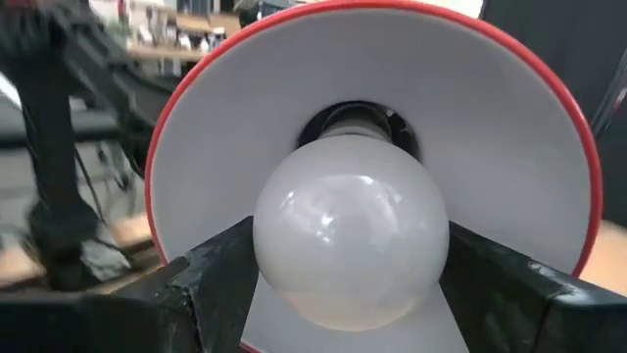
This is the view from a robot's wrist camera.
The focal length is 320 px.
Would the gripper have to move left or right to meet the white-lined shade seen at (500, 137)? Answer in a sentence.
In this image, the white-lined shade seen at (500, 137) sits on the gripper's right.

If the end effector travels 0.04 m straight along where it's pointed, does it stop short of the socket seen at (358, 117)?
No

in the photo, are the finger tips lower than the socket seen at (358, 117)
Yes.

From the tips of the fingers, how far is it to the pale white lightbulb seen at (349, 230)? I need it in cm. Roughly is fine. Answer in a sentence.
The Euclidean distance from the gripper fingertips to the pale white lightbulb seen at (349, 230) is 3 cm.

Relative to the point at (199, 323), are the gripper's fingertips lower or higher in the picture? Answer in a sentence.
The gripper's fingertips are higher in the picture.

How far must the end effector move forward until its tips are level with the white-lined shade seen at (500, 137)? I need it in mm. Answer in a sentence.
The forward distance from the fingertips along the tool axis to the white-lined shade seen at (500, 137) is 6 mm.

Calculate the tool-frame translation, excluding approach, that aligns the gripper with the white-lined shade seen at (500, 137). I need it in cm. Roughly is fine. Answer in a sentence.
The alignment correction needed for the white-lined shade seen at (500, 137) in the gripper frame is 5 cm right and 3 cm up.

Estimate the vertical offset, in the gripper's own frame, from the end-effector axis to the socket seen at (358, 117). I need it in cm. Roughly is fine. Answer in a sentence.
In gripper coordinates, the vertical correction needed to align with the socket seen at (358, 117) is 4 cm up.

